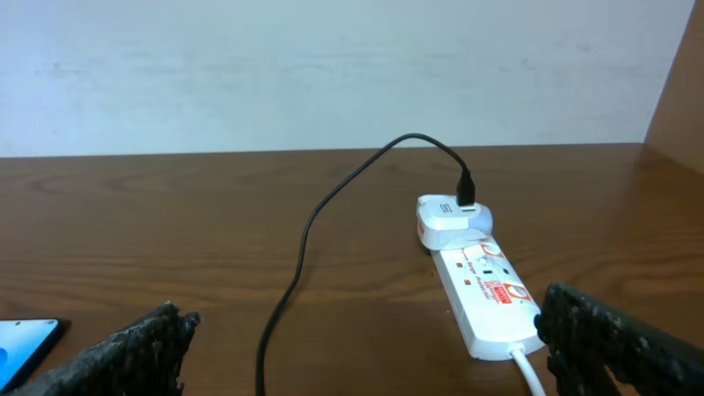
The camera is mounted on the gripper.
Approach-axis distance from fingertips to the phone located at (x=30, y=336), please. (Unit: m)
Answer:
About 0.140 m along the axis.
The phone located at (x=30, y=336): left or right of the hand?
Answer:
The phone located at (x=30, y=336)? left.
